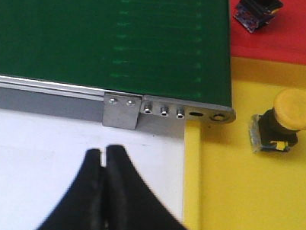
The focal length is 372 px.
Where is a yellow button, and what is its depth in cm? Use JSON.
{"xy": [294, 112], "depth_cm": 30.9}
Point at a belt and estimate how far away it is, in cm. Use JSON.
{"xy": [43, 21], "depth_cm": 36.3}
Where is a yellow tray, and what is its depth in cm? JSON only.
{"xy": [257, 204], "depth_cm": 33.9}
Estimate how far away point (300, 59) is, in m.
0.385
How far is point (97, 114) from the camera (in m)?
0.392
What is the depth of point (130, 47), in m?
0.349
